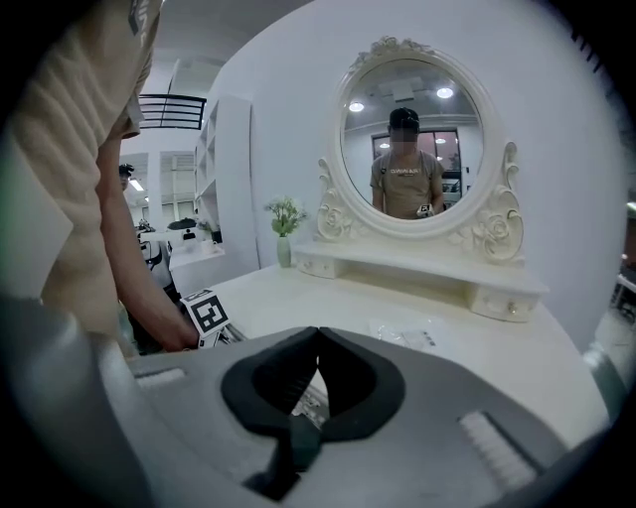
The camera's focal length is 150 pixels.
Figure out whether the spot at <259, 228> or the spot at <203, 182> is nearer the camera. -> the spot at <259, 228>
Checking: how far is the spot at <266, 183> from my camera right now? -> 86.9 cm
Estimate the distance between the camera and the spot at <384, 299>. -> 35.8 cm
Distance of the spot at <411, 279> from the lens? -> 40.3 cm
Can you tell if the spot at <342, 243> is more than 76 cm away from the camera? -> no
